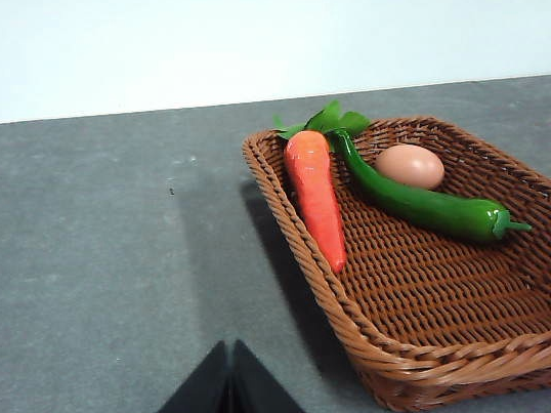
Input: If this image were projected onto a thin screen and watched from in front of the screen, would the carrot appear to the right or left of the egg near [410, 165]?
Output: left
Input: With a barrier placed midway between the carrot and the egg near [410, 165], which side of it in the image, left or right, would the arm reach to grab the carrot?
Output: left
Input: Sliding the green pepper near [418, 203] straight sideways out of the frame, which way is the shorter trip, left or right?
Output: right
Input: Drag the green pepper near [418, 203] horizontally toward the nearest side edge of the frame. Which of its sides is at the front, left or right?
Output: right
